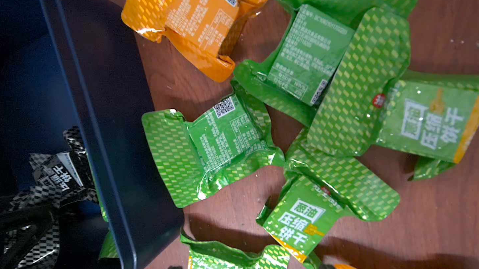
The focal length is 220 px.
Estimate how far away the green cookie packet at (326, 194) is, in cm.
12.4
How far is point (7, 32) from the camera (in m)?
0.17
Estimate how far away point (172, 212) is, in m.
0.17
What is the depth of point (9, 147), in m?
0.22
